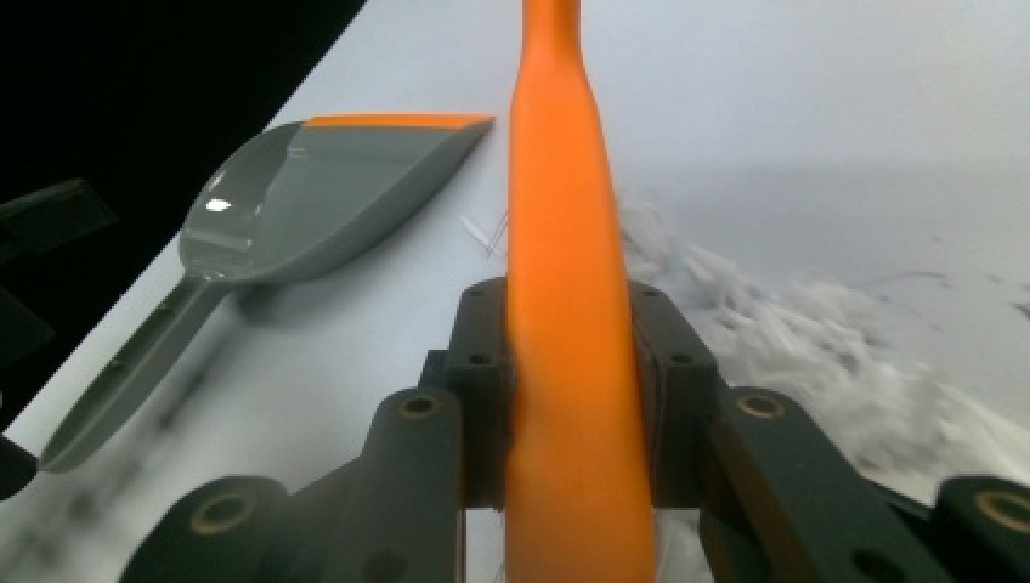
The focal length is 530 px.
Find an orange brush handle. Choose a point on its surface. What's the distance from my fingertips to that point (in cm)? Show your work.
Where the fingertips would meet: pixel (556, 321), depth ≈ 11.2 cm
Orange brush handle: pixel (576, 499), depth ≈ 7.4 cm
Ahead = object depth - fingertip depth = 7.4 - 11.2 = -3.8 cm
Right of the fingertips ≈ 0.0 cm
Down from the fingertips ≈ 2.3 cm
Distance = sqrt(ahead^2 + right^2 + down^2) = sqrt((-3.8)^2 + 0.0^2 + 2.3^2) = 4.4 cm
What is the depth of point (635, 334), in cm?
8.8
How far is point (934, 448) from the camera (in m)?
0.129
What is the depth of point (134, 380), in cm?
24.6
